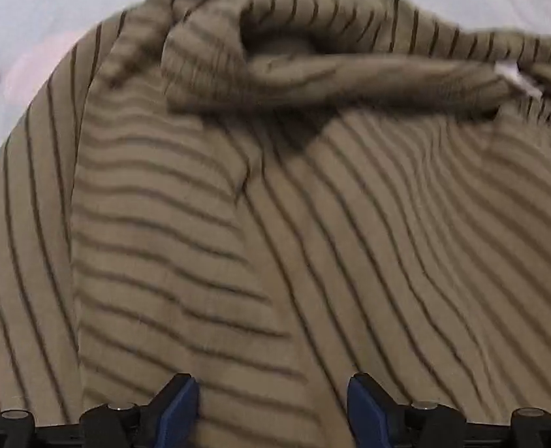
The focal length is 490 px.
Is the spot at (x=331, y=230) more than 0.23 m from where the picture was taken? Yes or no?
No
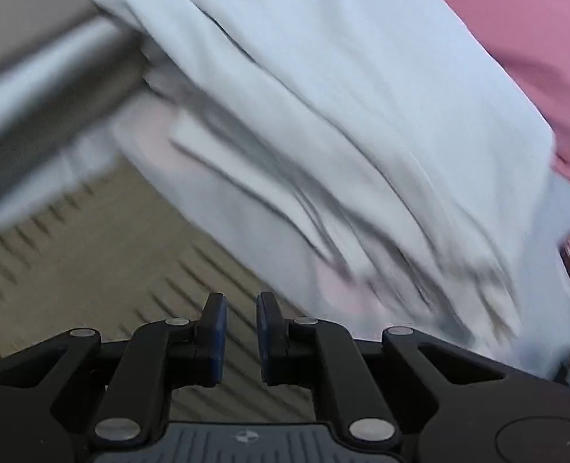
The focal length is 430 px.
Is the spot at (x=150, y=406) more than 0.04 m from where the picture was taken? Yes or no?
Yes
